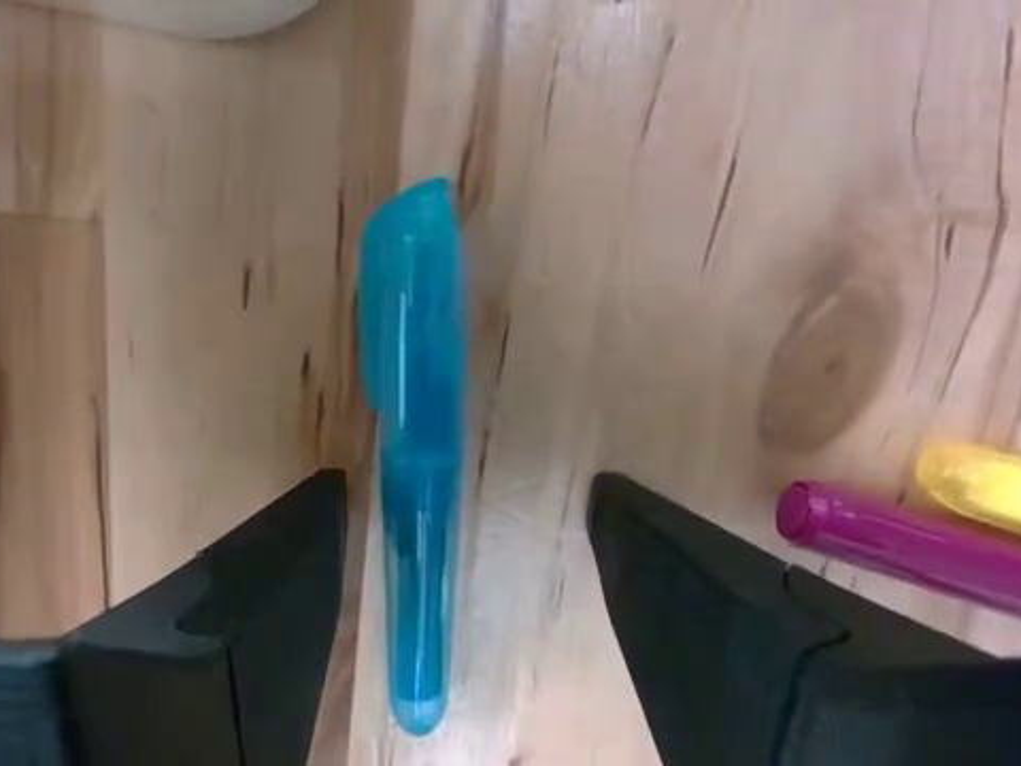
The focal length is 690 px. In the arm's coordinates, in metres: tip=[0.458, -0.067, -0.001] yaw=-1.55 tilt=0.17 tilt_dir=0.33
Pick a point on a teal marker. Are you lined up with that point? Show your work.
Teal marker: at (411, 458)
Where the gripper would land: (486, 510)
Offset right in the picture ≈ -0.011 m
Offset up in the picture ≈ 0.014 m
Picture right, in the arm's axes = (cos(yaw), sin(yaw)) = (cos(-1.55), sin(-1.55)) = (0.021, -1.000)
Picture up, in the arm's axes = (-sin(yaw), cos(yaw)) = (1.000, 0.021)
Move = offset right × picture right + offset up × picture up = -0.011 × (0.021, -1.000) + 0.014 × (1.000, 0.021) = (0.014, 0.011) m
Target = tip + move = (0.458, -0.067) + (0.014, 0.011) = (0.472, -0.056) m
Distance to move = √(0.014² + 0.011²) = 0.018 m
Lined up (within 0.02 m)? 0.018 < 0.02, so yes
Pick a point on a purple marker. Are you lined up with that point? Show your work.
Purple marker: at (917, 554)
Where the gripper would land: (486, 510)
Offset right in the picture ≈ 0.052 m
Offset up in the picture ≈ 0.003 m
Picture right, in the arm's axes = (cos(yaw), sin(yaw)) = (cos(-1.55), sin(-1.55)) = (0.021, -1.000)
Picture up, in the arm's axes = (-sin(yaw), cos(yaw)) = (1.000, 0.021)
Move = offset right × picture right + offset up × picture up = 0.052 × (0.021, -1.000) + 0.003 × (1.000, 0.021) = (0.004, -0.052) m
Target = tip + move = (0.458, -0.067) + (0.004, -0.052) = (0.462, -0.119) m
Distance to move = √(0.004² + (-0.052)²) = 0.052 m
Lined up (within 0.02 m)? 0.052 ≥ 0.02, so no
